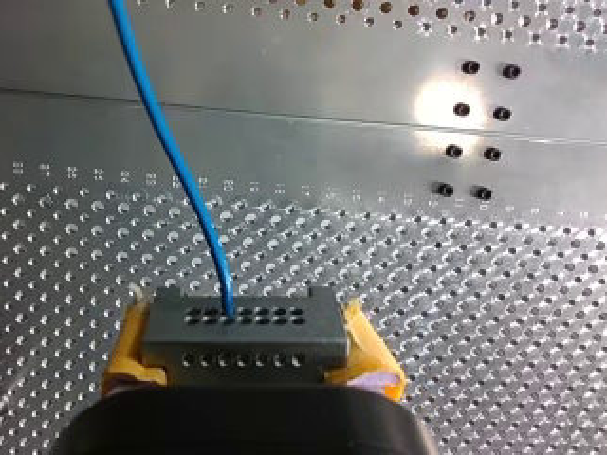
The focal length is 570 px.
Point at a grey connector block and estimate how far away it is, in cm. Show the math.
Position in the image: (270, 345)
Edge pixels: (145, 336), (346, 336)
Span in pixels = 346 - 145 = 201 px
True span: about 4.2 cm
Distance = focal length * true span / span in pixels = 570 * 4.2 / 201 = 11.9 cm
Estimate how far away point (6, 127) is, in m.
0.42
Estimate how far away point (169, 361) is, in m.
0.12
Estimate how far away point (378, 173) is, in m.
0.44
